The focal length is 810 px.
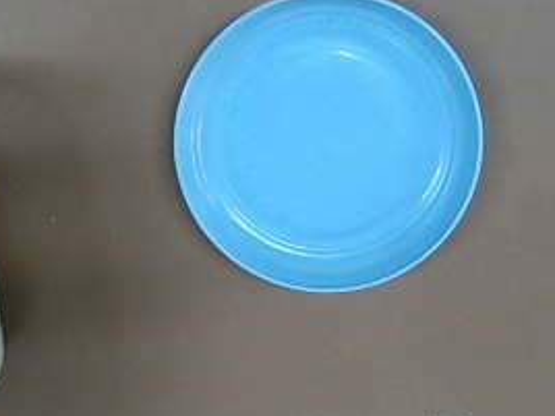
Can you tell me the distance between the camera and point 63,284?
22.19 inches

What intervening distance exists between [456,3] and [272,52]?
0.125m

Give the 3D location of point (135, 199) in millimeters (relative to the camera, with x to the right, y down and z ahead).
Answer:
(-98, -6, 549)

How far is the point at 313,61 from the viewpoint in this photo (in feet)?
1.699

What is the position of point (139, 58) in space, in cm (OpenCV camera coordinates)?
(-9.2, -10.0, 52.5)

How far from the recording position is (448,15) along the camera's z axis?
20.49 inches

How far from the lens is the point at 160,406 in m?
0.588

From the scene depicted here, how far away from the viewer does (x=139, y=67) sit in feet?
1.726

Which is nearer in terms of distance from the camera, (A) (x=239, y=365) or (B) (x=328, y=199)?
(B) (x=328, y=199)

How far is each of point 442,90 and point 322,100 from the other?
7.8 cm

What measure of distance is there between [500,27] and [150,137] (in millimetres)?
243

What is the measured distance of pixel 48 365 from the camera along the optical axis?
57.9 centimetres

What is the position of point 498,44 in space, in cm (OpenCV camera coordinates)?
(14.5, -10.8, 52.6)

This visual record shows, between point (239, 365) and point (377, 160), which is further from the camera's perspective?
point (239, 365)

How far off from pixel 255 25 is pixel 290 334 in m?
0.217

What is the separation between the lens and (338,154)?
21.06 inches

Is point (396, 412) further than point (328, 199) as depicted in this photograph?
Yes

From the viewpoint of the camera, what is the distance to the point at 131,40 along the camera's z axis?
0.521 meters

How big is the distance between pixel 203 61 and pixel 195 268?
147 mm

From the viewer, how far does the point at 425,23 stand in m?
0.521

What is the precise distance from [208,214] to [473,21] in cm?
21.5
